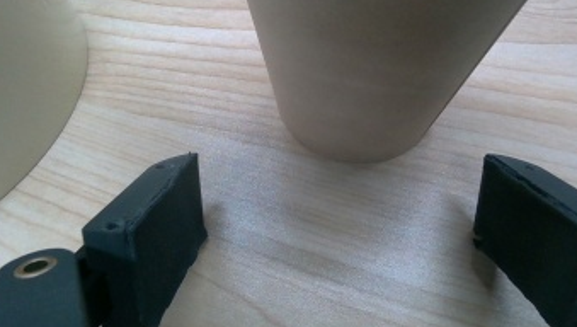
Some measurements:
What depth does the camera see the paper cup located at x=375, y=51 at?
[a] 10.9 inches
[b] 1.2 inches
[c] 5.2 inches
[d] 2.5 inches
Answer: [d]
I wonder if the point at x=477, y=55 is further away from the camera than the point at x=206, y=138.
[a] No
[b] Yes
Answer: [a]
Depth to the point at x=521, y=229, please.
[a] 1.7 inches
[b] 1.0 inches
[c] 4.6 inches
[d] 2.8 inches
Answer: [d]
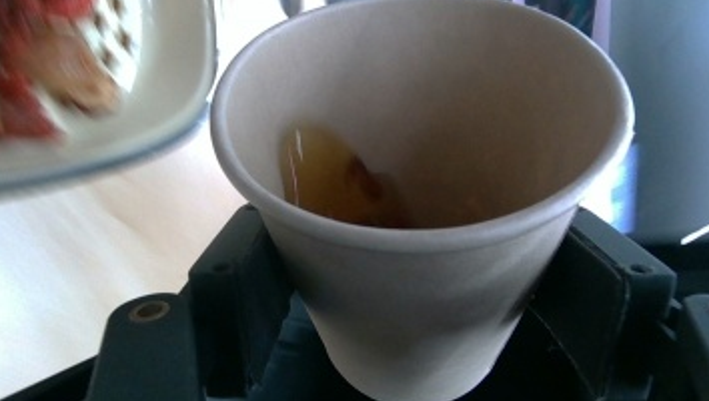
What depth does the camera see the point at x=129, y=249 at?
[a] 22.6 inches
[b] 2.6 inches
[c] 5.3 inches
[d] 10.9 inches
Answer: [d]
Depth to the point at x=173, y=177, please.
[a] 12.2 inches
[b] 5.2 inches
[c] 8.0 inches
[d] 18.7 inches
Answer: [a]
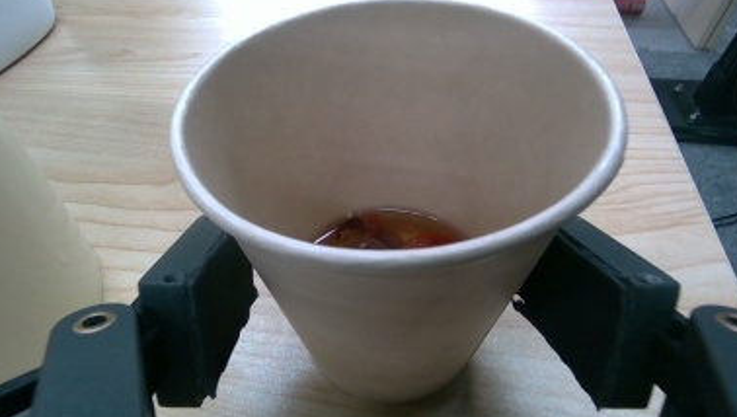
What depth does the camera see the small paper cup located at x=396, y=195 at?
[a] 2.3 inches
[b] 4.6 inches
Answer: [b]
Depth to the point at x=316, y=178, please.
[a] 8.3 inches
[b] 4.1 inches
Answer: [b]
